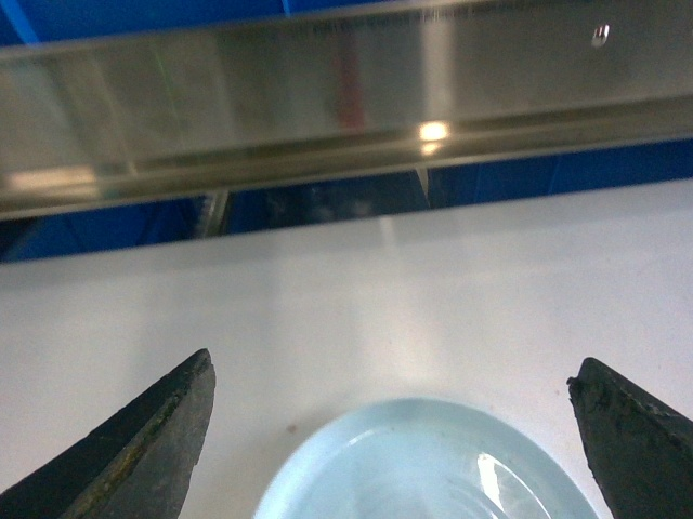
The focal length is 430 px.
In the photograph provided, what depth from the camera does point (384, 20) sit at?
0.228 meters

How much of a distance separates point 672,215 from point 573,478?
0.865 feet

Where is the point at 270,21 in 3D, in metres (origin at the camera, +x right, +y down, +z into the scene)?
(-0.043, -0.129, 0.224)

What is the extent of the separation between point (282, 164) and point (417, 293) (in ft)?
0.450

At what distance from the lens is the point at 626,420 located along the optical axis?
0.082 m

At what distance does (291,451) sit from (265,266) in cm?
15.2

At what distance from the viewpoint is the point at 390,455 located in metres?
0.250

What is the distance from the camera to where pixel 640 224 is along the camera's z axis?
14.23 inches

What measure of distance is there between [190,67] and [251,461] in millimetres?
229

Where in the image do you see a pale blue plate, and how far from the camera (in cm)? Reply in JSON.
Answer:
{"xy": [433, 464], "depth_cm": 24.5}

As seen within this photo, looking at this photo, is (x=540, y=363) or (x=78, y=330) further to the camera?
(x=78, y=330)

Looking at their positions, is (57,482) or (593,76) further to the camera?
(593,76)

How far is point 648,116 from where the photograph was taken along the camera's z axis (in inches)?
11.32

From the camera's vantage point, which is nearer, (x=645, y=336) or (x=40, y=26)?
(x=40, y=26)

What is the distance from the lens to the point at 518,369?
0.936ft

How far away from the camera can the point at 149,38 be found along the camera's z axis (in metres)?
0.224

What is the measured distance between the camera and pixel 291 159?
0.941 ft

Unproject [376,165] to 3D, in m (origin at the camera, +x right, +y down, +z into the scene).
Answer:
(0.016, -0.071, 0.298)
